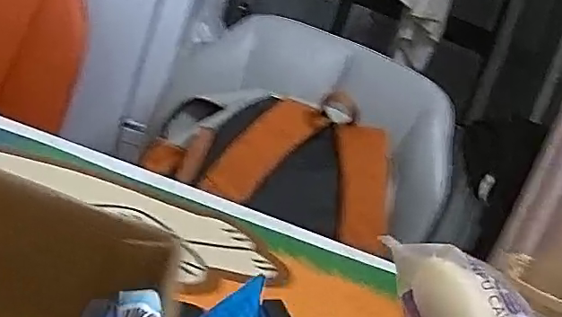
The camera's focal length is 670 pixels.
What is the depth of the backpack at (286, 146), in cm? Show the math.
True span ≈ 33.5 cm
Edge pixels: (179, 106), (388, 184)
Apparent span = √((388 − 179)² + (184 − 106)²) = 223 px
Depth = focal length × true span ÷ apparent span = 670 × 33.5 ÷ 223 = 100.7 cm
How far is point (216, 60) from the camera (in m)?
1.08
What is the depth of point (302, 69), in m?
1.07
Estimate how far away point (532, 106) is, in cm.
257.9
